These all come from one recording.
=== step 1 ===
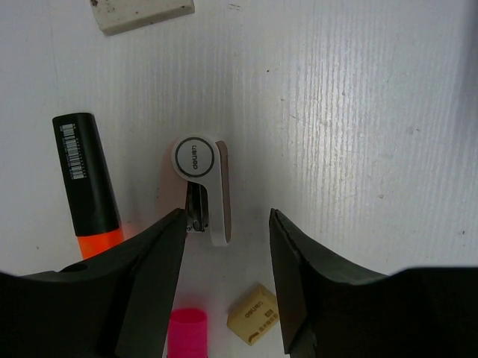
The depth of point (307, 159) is seven inches.
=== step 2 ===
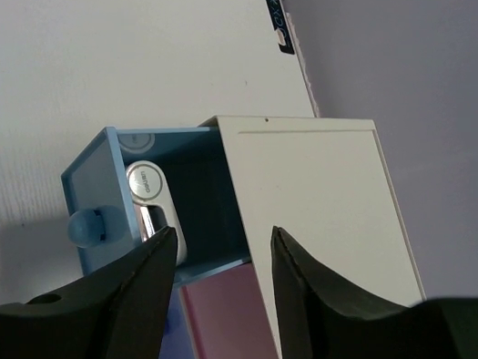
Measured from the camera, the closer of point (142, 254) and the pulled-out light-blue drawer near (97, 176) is point (142, 254).
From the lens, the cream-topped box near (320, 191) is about nine inches away.
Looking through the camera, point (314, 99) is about twenty-two inches away.
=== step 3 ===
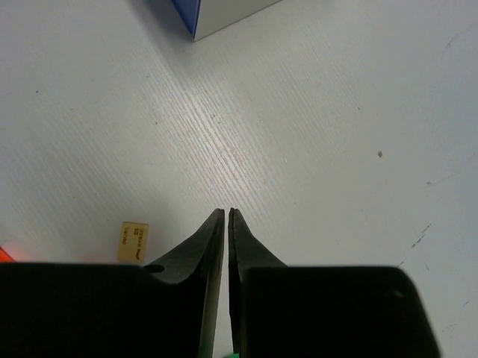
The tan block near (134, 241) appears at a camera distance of ten inches.
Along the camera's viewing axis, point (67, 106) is ten inches out.
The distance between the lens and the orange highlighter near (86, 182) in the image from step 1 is seven inches.
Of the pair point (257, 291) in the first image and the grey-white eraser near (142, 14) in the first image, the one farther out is point (257, 291) in the first image.
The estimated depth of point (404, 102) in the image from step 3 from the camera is thirteen inches.
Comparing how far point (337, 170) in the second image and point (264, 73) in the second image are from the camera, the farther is point (264, 73) in the second image.
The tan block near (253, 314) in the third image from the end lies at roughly seven inches from the camera.
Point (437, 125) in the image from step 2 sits eighteen inches from the camera.
